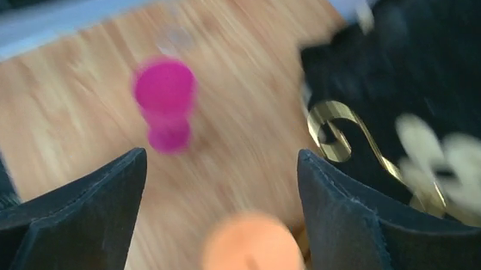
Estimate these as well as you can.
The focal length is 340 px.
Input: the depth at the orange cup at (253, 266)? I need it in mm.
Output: approx. 254 mm
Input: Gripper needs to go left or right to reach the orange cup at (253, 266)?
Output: right
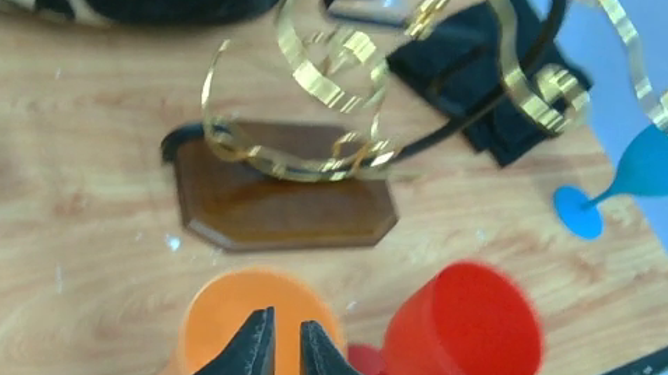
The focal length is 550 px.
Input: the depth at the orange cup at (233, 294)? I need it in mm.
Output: approx. 279 mm
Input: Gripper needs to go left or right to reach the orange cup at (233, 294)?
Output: left
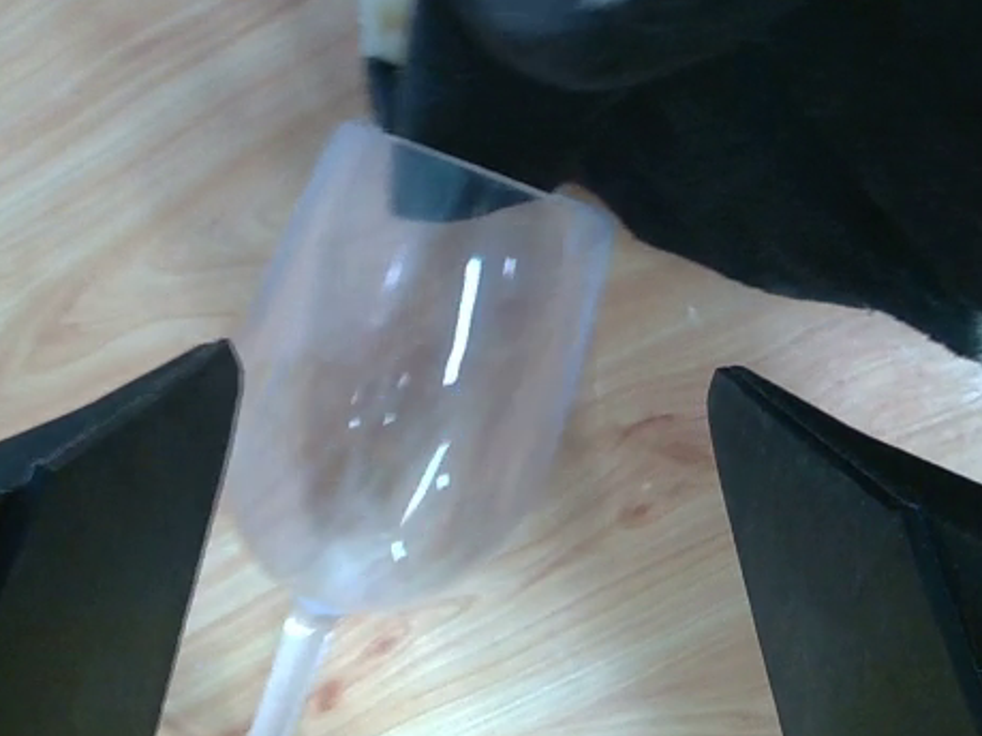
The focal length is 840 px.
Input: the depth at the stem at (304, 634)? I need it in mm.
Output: approx. 220 mm
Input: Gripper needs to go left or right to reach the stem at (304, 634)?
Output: left
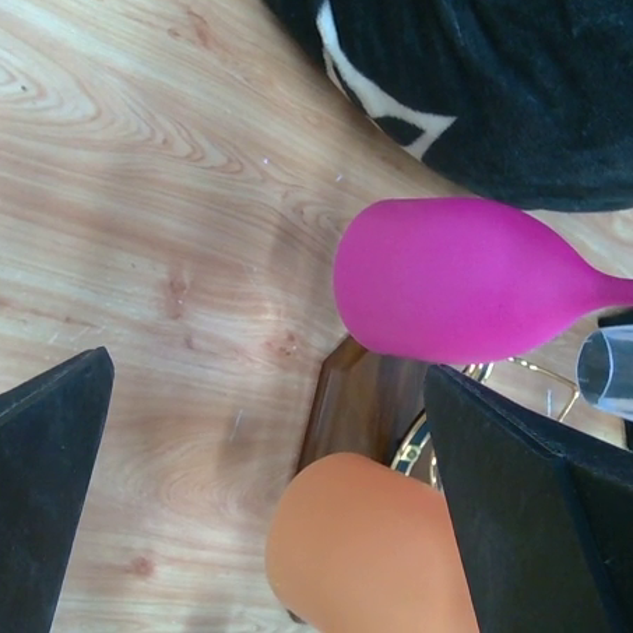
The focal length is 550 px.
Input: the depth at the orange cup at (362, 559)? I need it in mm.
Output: approx. 219 mm
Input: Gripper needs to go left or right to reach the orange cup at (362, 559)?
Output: right
